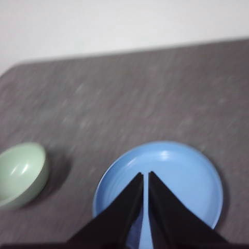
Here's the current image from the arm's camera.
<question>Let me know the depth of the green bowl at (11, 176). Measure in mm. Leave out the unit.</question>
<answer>507</answer>
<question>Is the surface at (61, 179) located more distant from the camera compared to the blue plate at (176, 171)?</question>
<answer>yep</answer>
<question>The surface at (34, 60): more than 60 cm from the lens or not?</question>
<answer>yep</answer>
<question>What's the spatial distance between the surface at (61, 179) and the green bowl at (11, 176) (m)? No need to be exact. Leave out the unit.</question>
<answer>0.11</answer>
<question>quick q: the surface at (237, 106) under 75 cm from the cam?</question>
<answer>yep</answer>
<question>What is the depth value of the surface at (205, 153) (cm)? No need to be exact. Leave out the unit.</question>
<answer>41</answer>
